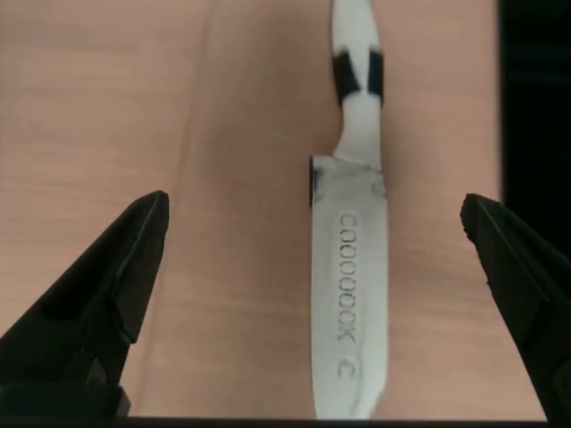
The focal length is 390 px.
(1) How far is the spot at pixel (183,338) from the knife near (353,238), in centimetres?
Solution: About 11 centimetres apart.
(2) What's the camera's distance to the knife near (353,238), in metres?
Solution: I'd say 0.21 metres.
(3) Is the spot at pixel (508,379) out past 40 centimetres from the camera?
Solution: Nope.
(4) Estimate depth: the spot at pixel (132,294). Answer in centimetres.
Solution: Depth: 9 centimetres.
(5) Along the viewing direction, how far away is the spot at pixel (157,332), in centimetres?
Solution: Somewhere near 22 centimetres.
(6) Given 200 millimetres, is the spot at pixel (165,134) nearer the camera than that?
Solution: Nope.
